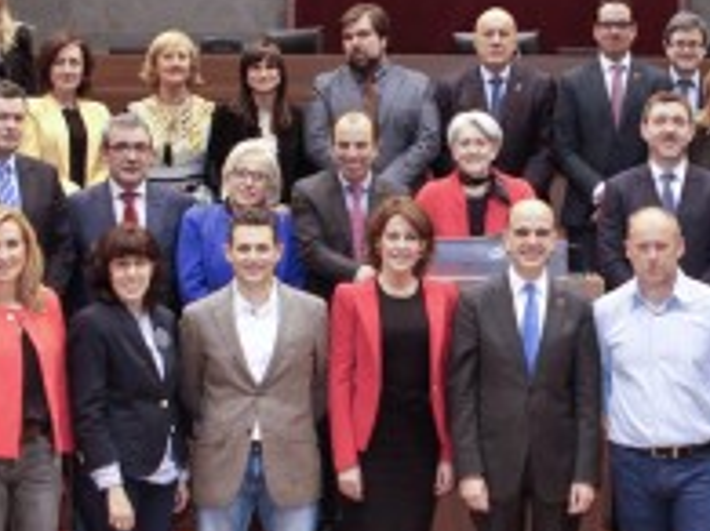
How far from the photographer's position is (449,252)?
22.9 ft

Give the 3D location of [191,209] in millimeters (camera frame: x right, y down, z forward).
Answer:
(-468, -162, 7084)

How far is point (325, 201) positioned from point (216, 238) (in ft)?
1.23

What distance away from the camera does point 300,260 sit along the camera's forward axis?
286 inches

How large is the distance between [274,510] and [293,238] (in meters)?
0.96

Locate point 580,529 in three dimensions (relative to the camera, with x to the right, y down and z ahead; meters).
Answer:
(0.66, 0.78, 7.21)

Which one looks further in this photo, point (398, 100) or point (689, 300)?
point (398, 100)

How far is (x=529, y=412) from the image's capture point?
21.7 feet

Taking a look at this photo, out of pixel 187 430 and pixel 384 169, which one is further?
pixel 384 169

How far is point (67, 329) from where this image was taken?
6.45 m

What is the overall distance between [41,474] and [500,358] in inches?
49.7

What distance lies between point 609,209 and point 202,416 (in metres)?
1.43

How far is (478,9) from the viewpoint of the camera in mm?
11952

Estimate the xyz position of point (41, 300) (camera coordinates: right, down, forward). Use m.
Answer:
(-0.79, 0.09, 6.27)

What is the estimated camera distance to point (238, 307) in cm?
656

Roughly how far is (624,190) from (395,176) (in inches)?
36.0

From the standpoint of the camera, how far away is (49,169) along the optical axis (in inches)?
276

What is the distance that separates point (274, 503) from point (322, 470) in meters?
0.28

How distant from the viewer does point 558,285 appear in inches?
261

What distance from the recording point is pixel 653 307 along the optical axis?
6541 millimetres

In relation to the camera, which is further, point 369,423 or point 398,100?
point 398,100
